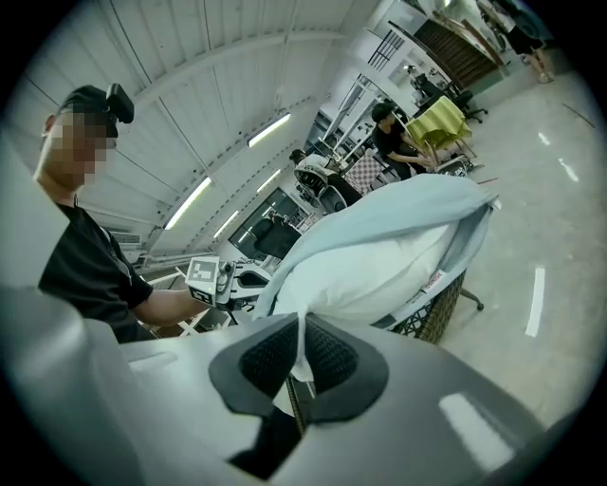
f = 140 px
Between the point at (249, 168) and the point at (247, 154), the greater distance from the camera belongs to the point at (249, 168).
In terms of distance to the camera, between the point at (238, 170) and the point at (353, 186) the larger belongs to the point at (238, 170).
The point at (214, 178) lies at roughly 2.86 m from the camera.
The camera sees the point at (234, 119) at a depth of 1.93 m.
